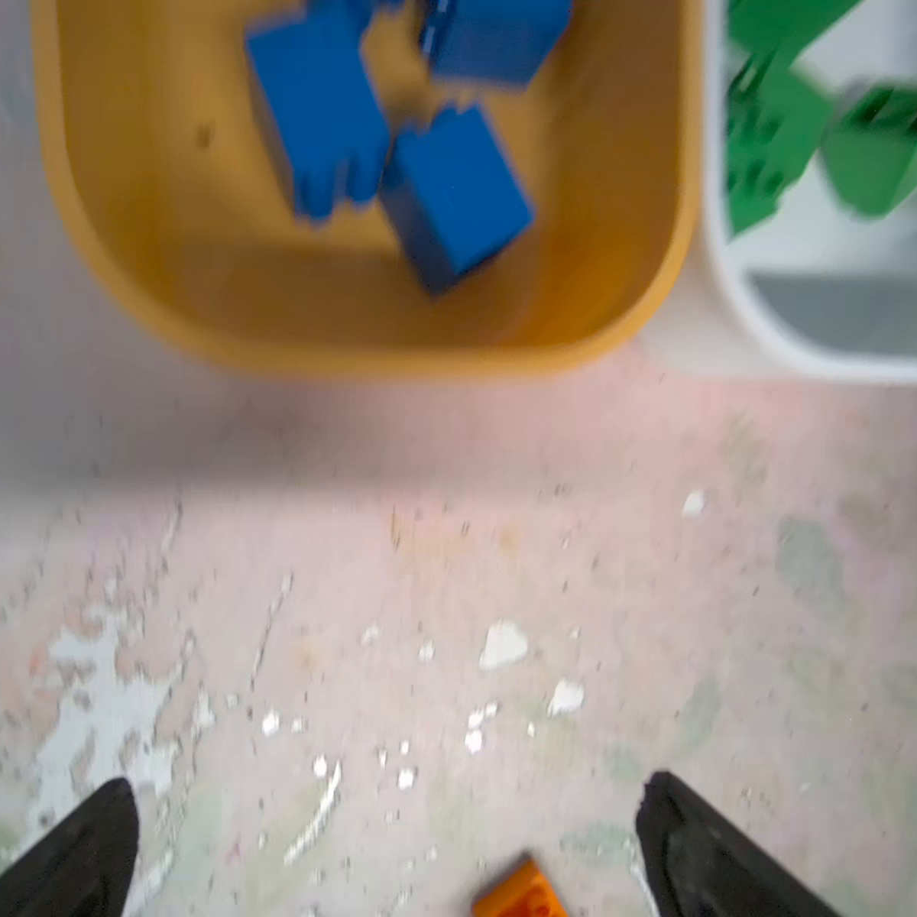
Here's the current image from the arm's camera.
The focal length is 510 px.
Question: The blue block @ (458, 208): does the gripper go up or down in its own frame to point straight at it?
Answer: up

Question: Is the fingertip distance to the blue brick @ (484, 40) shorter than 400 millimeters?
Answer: Yes.

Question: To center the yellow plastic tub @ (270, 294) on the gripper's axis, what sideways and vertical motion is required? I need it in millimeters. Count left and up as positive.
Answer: 39, 66

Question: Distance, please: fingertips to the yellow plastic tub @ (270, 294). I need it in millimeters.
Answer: 154

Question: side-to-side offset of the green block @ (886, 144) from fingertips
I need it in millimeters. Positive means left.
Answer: -194

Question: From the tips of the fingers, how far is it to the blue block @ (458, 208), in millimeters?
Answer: 152

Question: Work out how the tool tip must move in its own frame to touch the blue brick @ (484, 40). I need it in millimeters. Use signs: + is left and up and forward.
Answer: -35, 139, 156

